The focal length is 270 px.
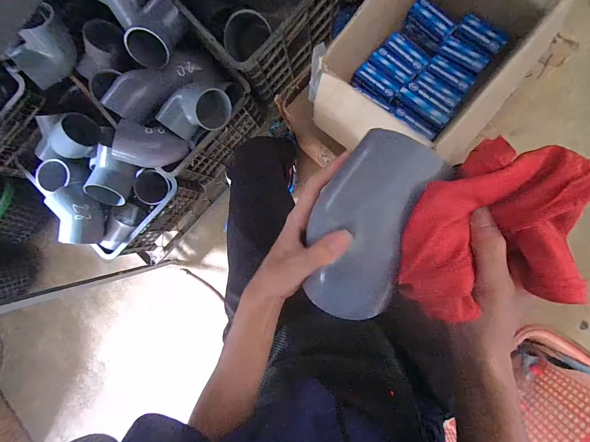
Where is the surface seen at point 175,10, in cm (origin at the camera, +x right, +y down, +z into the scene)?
(-29.2, -51.2, 66.9)

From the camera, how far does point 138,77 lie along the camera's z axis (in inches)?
26.63

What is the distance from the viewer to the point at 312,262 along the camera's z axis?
219mm

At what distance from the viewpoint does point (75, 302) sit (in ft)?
3.59

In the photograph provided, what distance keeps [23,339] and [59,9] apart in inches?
50.32

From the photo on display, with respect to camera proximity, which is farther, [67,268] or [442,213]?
[67,268]

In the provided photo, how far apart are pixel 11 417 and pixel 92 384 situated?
38.0 centimetres

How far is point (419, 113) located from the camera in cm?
56.2

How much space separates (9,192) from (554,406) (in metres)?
1.91

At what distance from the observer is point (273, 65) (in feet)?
2.42

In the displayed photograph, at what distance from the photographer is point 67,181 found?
0.76 metres

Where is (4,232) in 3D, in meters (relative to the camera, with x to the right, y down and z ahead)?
(-1.055, 0.043, 0.998)

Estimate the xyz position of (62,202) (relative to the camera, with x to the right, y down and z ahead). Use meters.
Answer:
(-0.577, -0.047, 0.683)

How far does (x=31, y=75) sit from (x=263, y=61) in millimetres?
596

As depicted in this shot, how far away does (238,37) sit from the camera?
2.603 feet

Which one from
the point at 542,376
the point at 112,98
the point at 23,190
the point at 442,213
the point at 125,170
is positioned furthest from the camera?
the point at 23,190

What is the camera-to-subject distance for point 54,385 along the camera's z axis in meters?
1.18

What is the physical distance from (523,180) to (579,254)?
112.4cm

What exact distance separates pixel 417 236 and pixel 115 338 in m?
1.34

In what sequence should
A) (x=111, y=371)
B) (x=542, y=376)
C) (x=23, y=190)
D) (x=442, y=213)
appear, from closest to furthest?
(x=442, y=213), (x=542, y=376), (x=23, y=190), (x=111, y=371)

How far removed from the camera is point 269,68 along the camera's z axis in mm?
733

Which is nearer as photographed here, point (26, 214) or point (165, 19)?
point (165, 19)

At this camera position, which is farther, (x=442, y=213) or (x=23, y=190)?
(x=23, y=190)
